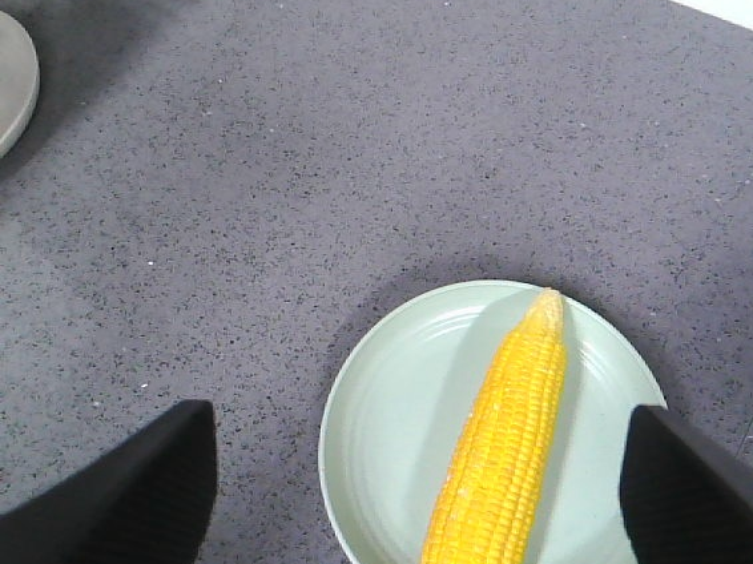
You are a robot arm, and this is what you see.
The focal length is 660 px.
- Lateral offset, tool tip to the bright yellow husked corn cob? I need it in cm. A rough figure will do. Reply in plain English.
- Estimate: 3 centimetres to the right.
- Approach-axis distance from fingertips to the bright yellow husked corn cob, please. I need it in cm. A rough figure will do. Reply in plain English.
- Roughly 16 centimetres ahead of the tips.
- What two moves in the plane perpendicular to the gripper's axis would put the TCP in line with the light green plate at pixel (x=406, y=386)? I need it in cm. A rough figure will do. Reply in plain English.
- Shift 1 centimetre to the left and 13 centimetres down.
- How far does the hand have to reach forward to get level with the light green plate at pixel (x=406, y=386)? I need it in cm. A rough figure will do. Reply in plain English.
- Looks like 25 centimetres.
